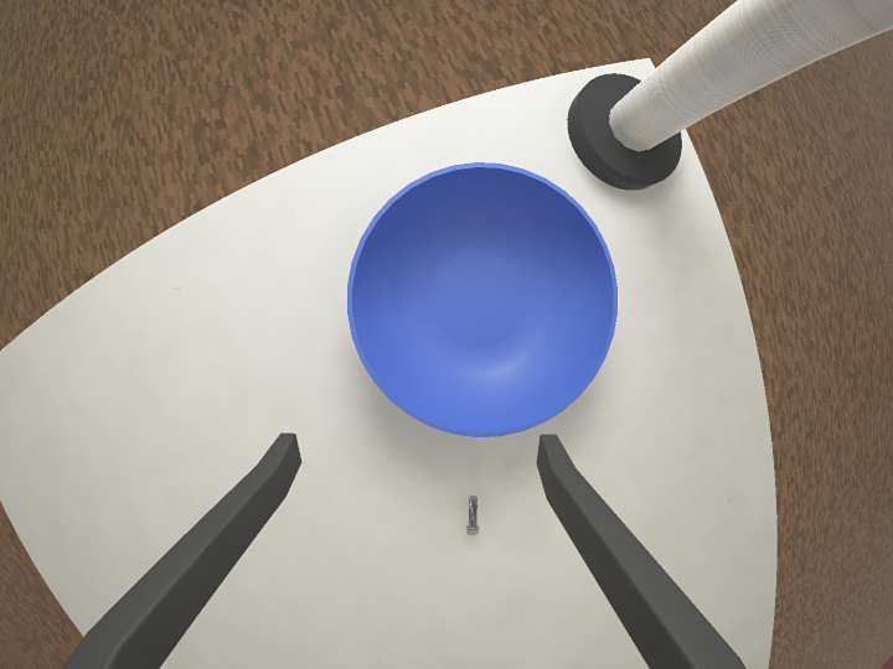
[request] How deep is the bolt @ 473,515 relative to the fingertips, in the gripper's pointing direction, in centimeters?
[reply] 11.0 centimeters
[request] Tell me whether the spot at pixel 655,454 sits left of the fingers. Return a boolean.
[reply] false
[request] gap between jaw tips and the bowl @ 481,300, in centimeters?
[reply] 15.9 centimeters
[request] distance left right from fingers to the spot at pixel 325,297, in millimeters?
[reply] 69 millimeters to the left
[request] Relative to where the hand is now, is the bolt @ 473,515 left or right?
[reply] right
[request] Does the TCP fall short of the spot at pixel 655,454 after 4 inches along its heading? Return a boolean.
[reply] true
